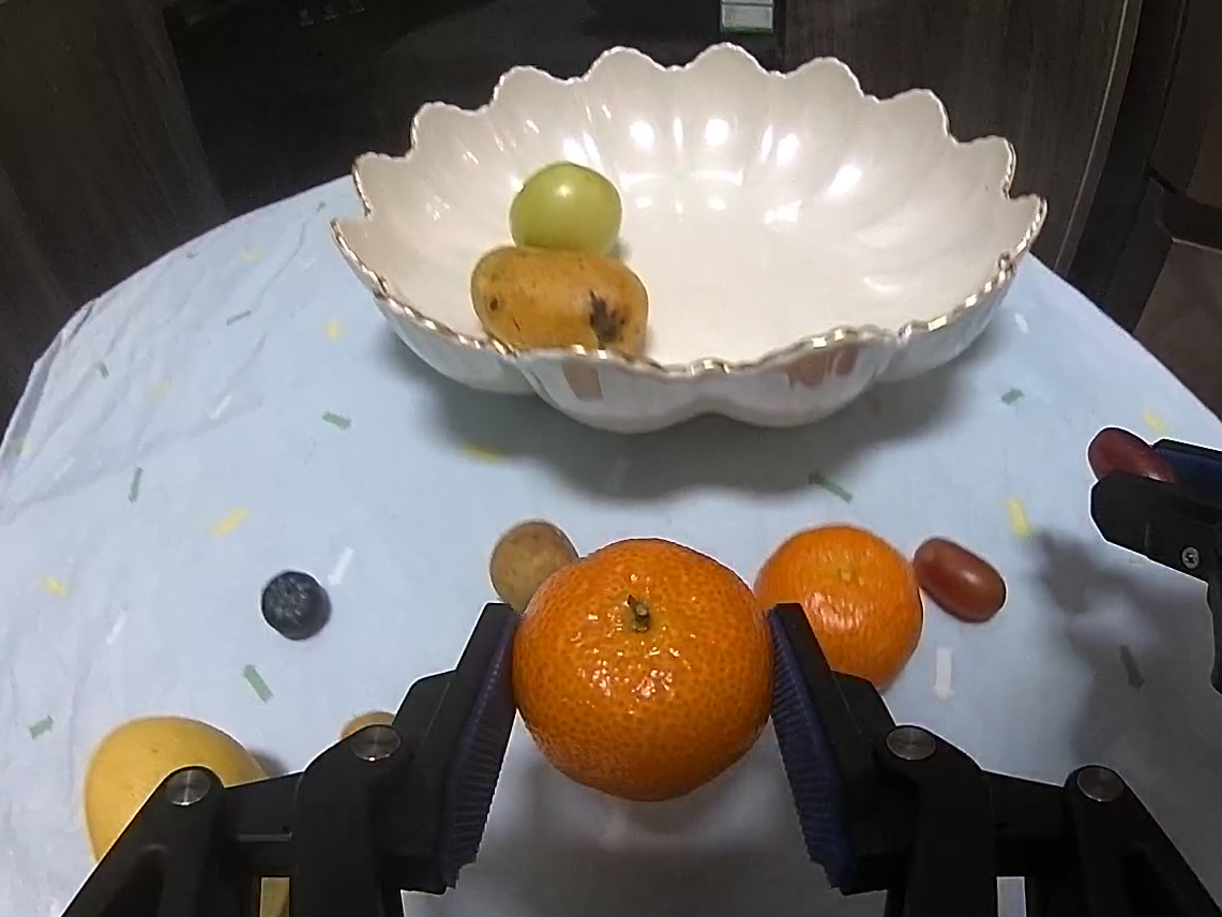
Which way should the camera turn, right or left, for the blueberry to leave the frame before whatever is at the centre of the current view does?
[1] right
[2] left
1
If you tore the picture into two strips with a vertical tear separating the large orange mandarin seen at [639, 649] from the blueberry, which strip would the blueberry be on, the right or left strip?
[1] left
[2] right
1
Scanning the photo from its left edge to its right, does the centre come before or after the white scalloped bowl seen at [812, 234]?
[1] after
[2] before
2
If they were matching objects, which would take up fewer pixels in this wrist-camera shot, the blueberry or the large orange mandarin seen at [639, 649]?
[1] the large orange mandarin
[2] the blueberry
2
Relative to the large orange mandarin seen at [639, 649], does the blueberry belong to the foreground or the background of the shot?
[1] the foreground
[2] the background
2
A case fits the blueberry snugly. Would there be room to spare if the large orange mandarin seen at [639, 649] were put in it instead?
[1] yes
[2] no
2
